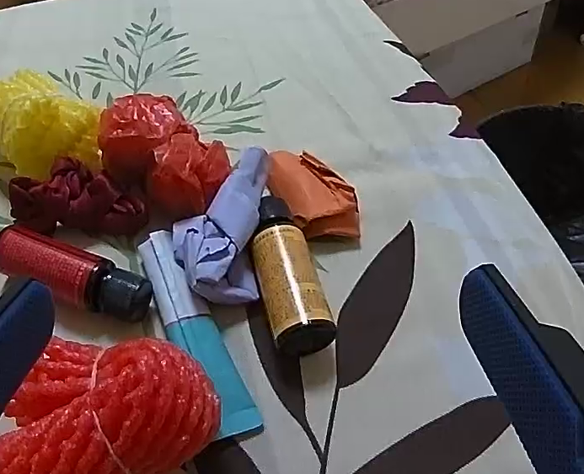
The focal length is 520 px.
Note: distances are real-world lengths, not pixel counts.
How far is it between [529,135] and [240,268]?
0.352 meters

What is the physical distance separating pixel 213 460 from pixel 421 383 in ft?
0.278

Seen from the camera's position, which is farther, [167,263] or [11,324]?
[167,263]

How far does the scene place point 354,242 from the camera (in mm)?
243

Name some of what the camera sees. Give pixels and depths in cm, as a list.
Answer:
- leaf-print tablecloth (416, 410): 19.0 cm

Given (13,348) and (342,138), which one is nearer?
(13,348)

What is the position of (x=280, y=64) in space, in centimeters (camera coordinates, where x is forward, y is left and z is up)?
(33.8, 0.7, 11.7)

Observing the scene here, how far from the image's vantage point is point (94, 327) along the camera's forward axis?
0.664 feet

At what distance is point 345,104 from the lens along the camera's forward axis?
1.025ft

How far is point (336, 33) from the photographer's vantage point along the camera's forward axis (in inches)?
14.74

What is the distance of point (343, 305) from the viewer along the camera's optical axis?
220mm

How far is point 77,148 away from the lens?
24.1cm

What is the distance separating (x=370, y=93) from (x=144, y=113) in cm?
15.7

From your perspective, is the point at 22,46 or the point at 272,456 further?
the point at 22,46

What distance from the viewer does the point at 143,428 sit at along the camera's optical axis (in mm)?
134

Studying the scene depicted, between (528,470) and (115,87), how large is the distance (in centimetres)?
31.4

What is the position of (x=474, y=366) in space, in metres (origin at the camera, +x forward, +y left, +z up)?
(0.204, -0.076, -0.057)

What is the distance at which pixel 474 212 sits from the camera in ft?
0.859
